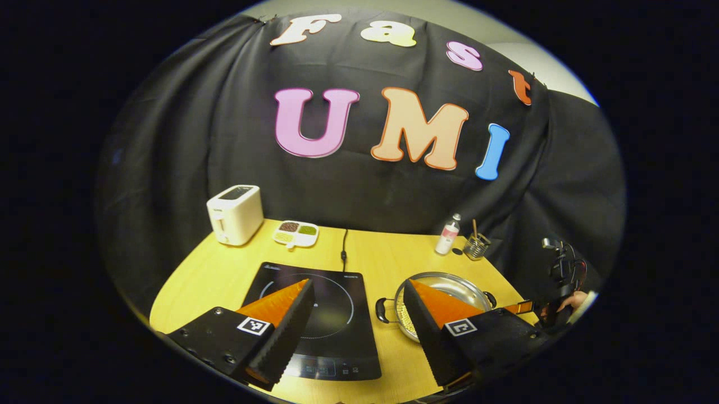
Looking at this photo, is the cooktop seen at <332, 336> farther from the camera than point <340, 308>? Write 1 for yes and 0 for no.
0

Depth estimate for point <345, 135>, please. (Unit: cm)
It's roughly 56.4 centimetres from the lens.

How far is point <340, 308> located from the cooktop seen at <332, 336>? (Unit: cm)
8.0 centimetres

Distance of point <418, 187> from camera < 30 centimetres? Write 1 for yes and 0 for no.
0

